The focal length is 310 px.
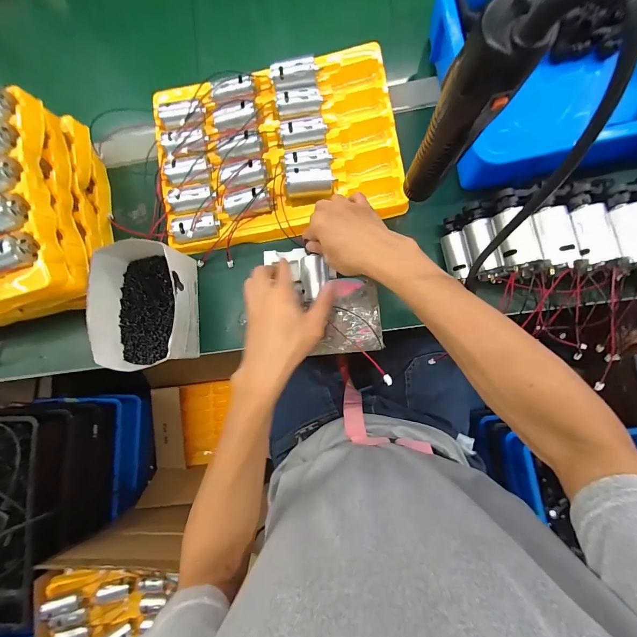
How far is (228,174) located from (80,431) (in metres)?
0.73

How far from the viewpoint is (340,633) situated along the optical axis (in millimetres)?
180

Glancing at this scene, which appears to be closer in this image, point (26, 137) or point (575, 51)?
point (26, 137)

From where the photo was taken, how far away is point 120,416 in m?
0.89

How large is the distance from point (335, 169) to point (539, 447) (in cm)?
37.9

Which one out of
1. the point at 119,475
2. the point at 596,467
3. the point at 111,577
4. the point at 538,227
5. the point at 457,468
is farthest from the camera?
the point at 119,475

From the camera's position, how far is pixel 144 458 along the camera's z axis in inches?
38.27

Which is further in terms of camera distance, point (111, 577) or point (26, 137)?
point (111, 577)

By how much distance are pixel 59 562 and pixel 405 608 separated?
84.0cm

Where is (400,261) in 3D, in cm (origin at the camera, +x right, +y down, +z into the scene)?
(7.3, -5.0, 27.8)

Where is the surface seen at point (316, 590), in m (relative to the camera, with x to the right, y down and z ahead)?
(-0.001, 0.187, 0.215)

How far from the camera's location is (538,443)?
26.2 centimetres

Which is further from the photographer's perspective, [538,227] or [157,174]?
[157,174]

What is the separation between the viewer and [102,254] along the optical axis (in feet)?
1.29

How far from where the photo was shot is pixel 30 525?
2.103 feet

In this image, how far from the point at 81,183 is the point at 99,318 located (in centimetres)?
18.6

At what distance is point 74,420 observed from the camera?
0.75 meters

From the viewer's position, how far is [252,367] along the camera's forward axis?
0.30 metres

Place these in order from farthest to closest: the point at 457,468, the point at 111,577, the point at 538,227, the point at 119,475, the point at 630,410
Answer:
the point at 119,475, the point at 630,410, the point at 111,577, the point at 457,468, the point at 538,227

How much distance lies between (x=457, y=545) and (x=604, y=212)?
1.111 ft

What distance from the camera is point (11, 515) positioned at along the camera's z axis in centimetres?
63.0

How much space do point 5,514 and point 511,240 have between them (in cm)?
102.3

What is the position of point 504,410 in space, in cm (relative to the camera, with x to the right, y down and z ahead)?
(16.4, 8.1, 27.6)
